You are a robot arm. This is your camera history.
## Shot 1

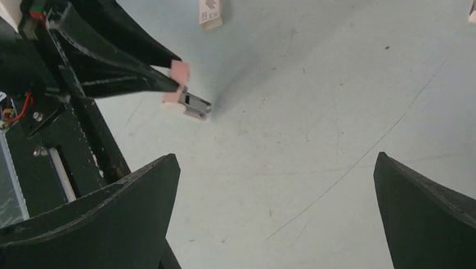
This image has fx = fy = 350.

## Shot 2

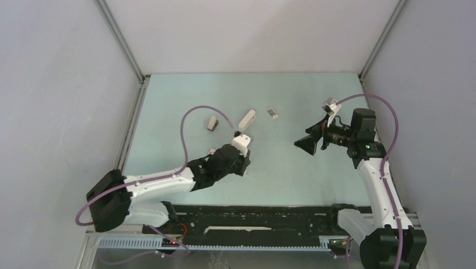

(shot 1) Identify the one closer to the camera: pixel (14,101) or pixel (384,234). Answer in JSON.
{"result": "pixel (384,234)"}
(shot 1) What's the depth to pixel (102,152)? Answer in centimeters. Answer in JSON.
{"result_cm": 49.8}
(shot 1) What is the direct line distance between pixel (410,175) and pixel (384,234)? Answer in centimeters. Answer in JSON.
{"result_cm": 23.4}
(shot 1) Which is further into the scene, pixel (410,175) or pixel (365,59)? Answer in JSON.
{"result": "pixel (365,59)"}
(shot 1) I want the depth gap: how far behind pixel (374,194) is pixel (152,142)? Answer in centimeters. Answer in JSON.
{"result_cm": 13.4}
